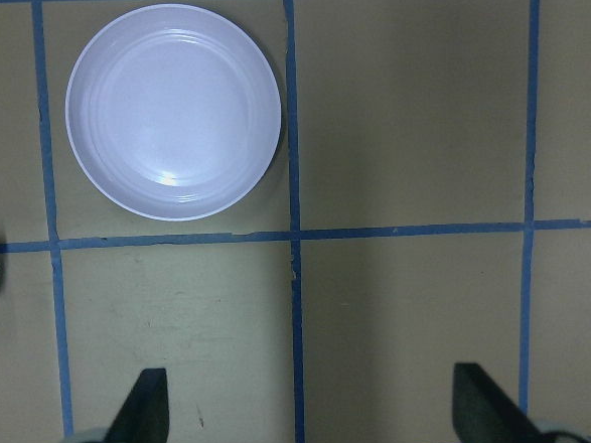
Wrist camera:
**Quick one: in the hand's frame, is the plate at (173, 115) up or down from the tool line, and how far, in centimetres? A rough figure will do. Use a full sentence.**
In the tool frame, the vertical correction needed to align with the plate at (173, 115) is 11 centimetres up.

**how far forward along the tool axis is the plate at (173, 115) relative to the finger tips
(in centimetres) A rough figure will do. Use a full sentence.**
Counting only the direction the gripper points, the plate at (173, 115) is ahead of the jaw tips by 31 centimetres.

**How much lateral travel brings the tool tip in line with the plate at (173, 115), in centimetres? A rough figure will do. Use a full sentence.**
Measured sideways from the fingers, the position of the plate at (173, 115) is 11 centimetres left.

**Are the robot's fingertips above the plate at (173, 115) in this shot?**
No.

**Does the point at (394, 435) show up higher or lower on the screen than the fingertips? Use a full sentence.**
The point at (394, 435) is lower in the shot.

